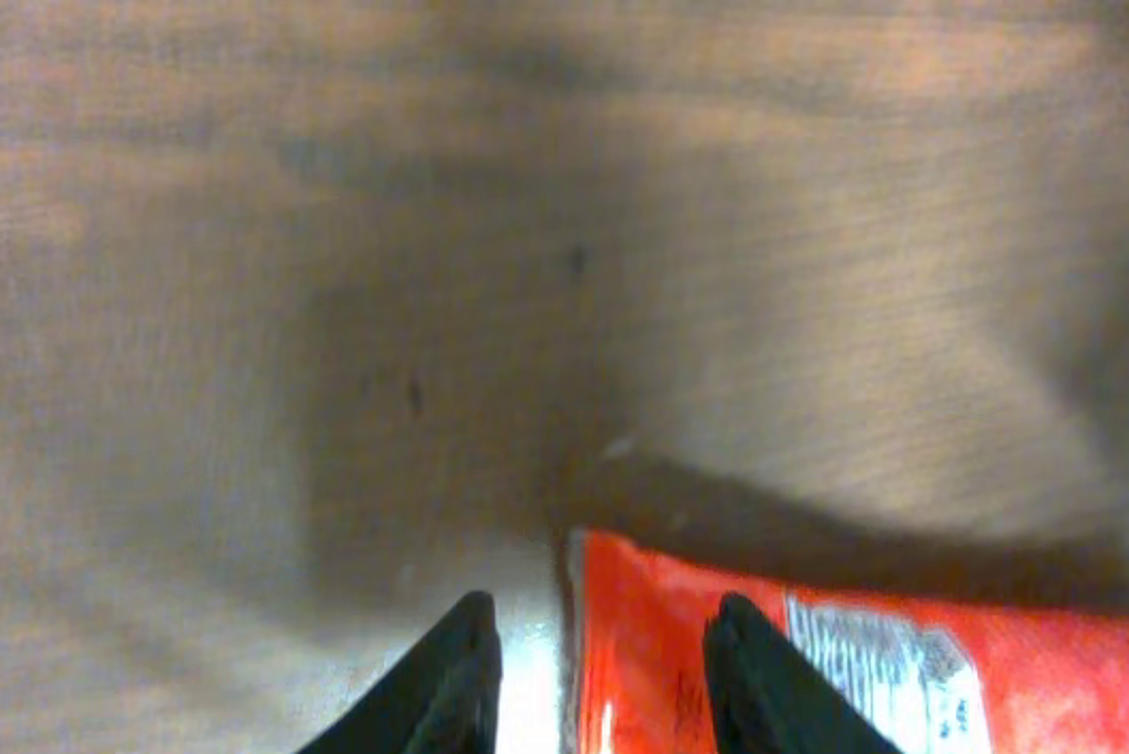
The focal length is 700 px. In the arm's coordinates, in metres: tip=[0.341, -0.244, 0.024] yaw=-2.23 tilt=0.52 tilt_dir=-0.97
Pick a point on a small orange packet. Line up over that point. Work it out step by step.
Small orange packet: at (989, 686)
Where the gripper would land: (563, 576)
Error right in the picture ≈ 0.072 m
Error up in the picture ≈ -0.018 m
Picture right, in the arm's axes = (cos(yaw), sin(yaw)) = (cos(-2.23), sin(-2.23)) = (-0.612, -0.790)
Picture up, in the arm's axes = (-sin(yaw), cos(yaw)) = (0.790, -0.612)
Move = error right × picture right + error up × picture up = 0.072 × (-0.612, -0.790) + (-0.018) × (0.790, -0.612) = (-0.058, -0.046) m
New position = tip + move = (0.341, -0.244) + (-0.058, -0.046) = (0.283, -0.290) m
Length of the move = √((-0.058)² + (-0.046)²) = 0.074 m
Lined up to begin with (within 0.02 m)? 0.074 ≥ 0.02, so no
